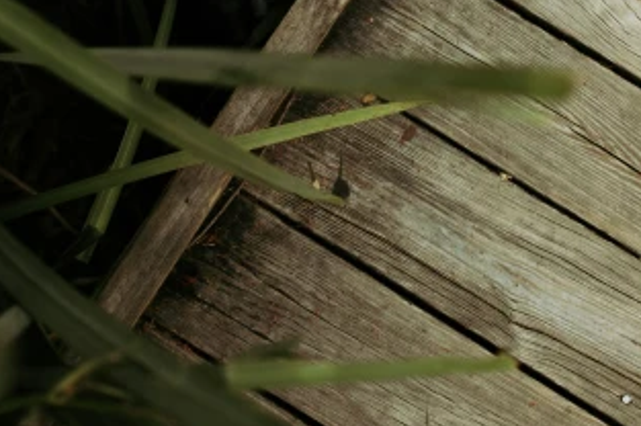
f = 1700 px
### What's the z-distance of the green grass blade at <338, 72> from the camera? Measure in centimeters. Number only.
124

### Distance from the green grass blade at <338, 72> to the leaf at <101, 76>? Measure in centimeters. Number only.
23

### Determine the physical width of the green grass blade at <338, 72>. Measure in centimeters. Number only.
3

